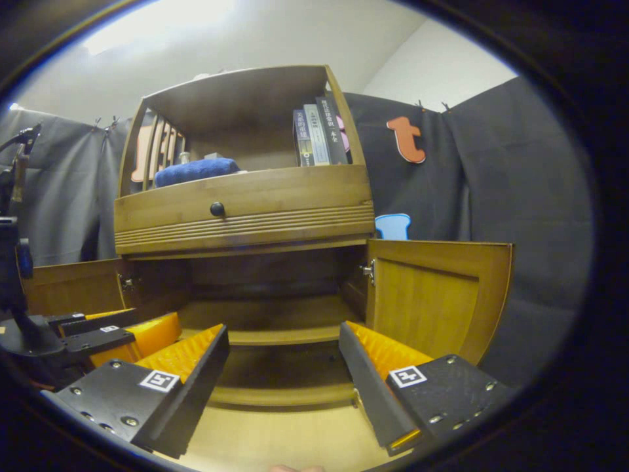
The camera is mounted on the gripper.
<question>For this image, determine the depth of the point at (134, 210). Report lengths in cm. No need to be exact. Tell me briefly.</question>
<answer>It's 29 centimetres away.</answer>
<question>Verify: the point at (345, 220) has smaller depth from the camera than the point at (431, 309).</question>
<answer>no</answer>
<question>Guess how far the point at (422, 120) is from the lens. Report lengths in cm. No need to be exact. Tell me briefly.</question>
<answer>Depth: 80 centimetres.</answer>
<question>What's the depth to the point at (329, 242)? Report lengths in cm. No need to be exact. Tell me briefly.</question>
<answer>Close to 34 centimetres.</answer>
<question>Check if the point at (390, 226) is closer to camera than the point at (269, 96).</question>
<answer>no</answer>
